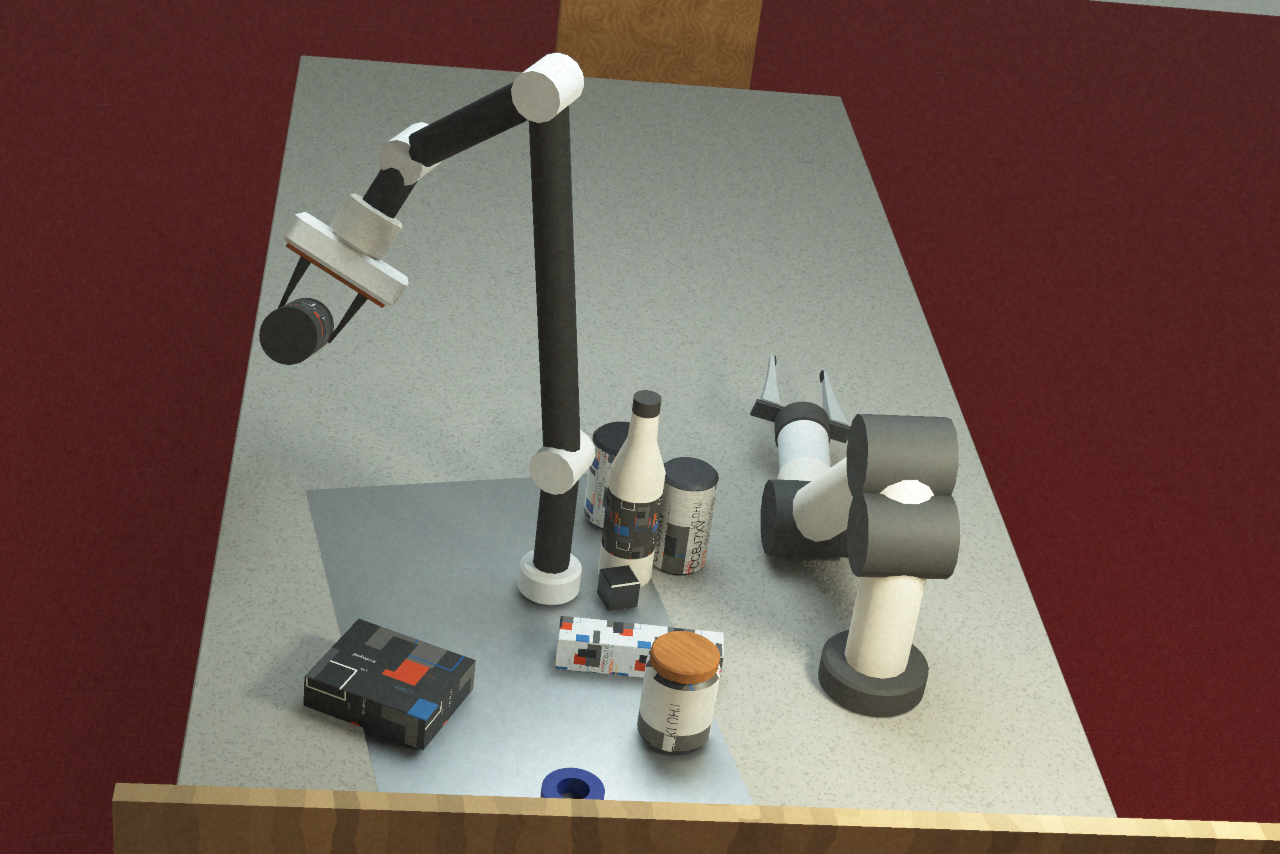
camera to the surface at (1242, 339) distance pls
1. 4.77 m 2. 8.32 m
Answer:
1
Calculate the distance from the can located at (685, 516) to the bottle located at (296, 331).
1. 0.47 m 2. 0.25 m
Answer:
1
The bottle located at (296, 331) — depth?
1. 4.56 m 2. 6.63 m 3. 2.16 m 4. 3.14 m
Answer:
3
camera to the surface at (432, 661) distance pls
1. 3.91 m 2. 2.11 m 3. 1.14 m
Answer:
2
